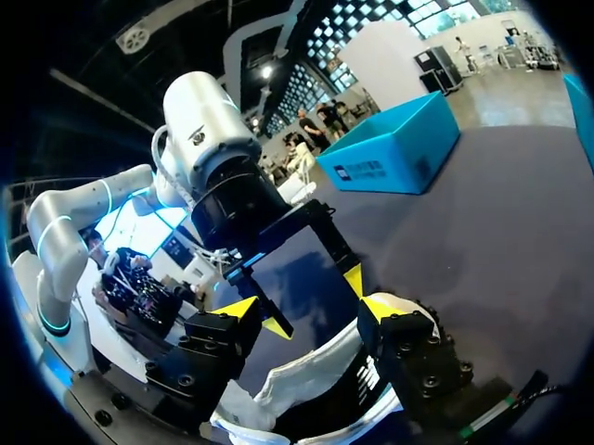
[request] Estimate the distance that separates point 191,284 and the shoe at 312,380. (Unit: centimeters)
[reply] ~447.0 centimeters
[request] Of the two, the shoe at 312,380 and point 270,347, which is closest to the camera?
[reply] The shoe at 312,380 sits closer.
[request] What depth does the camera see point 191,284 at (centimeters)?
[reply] Estimated at 360.1 centimeters.
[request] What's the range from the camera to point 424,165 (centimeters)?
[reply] 34.2 centimeters from the camera.
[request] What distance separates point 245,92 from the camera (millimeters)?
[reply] Approximately 5517 millimeters.
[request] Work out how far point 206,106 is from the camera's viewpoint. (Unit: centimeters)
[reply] Looks like 17.3 centimeters.
